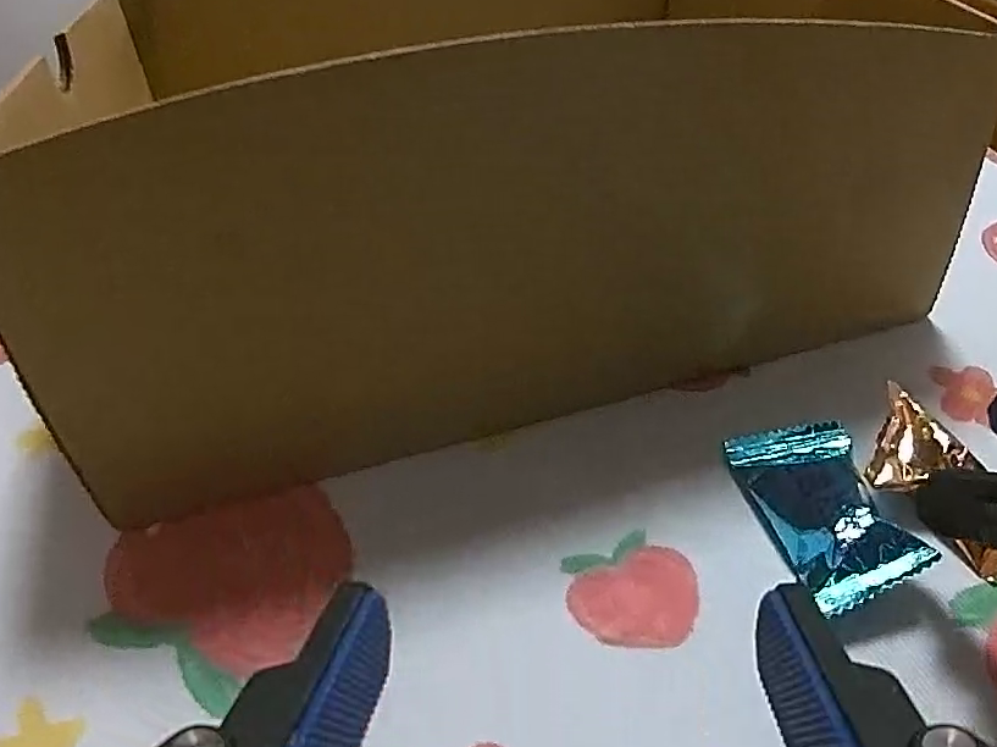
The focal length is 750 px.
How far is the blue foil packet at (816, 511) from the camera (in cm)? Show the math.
Actual span ≈ 2.8 cm
Endpoints: (775, 543), (858, 480)
Span in the image = √((858 − 775)² + (543 − 480)²) = 104 px
Distance from the camera = focal length × actual span / span in the image = 750 × 2.8 / 104 = 20.2 cm
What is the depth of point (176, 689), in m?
0.160
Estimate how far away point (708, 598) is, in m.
0.186
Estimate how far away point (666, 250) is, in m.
0.199
